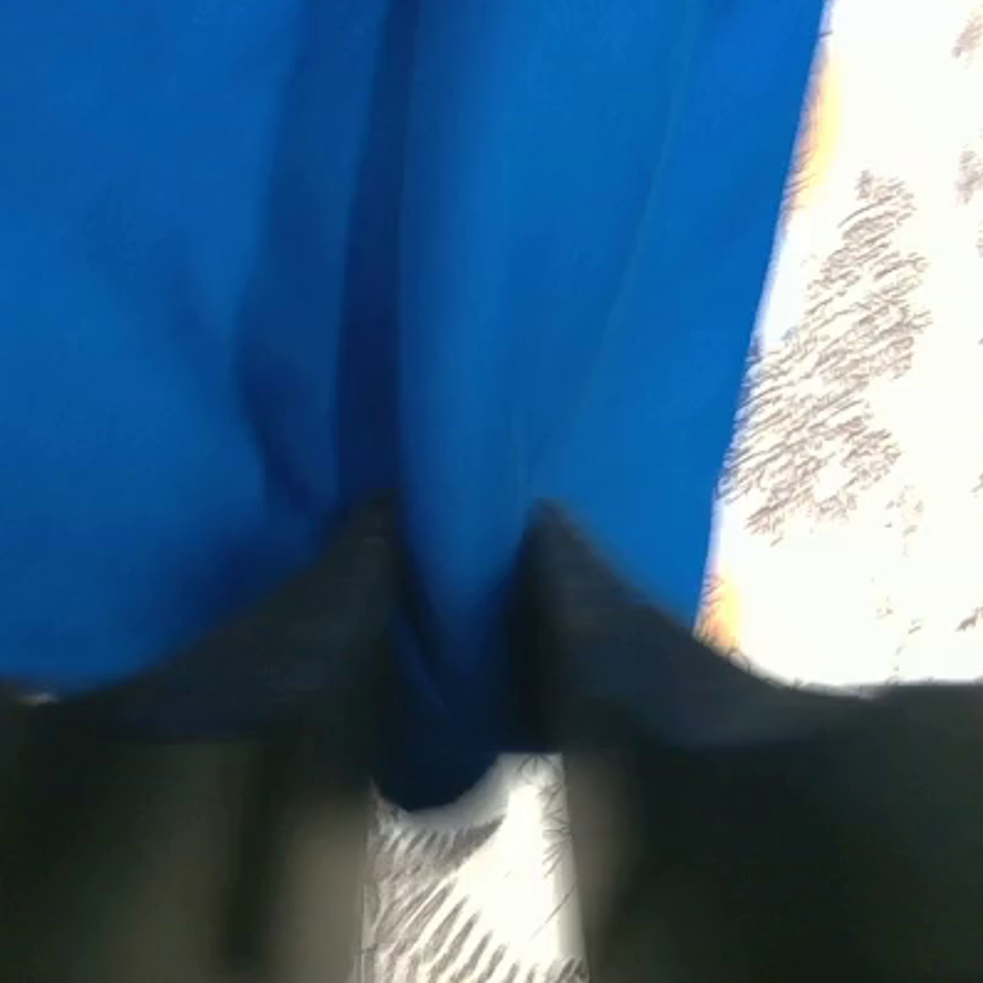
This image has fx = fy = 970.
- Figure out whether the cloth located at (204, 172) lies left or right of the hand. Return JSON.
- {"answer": "left"}
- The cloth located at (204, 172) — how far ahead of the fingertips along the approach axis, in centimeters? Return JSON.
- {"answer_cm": 2.8}
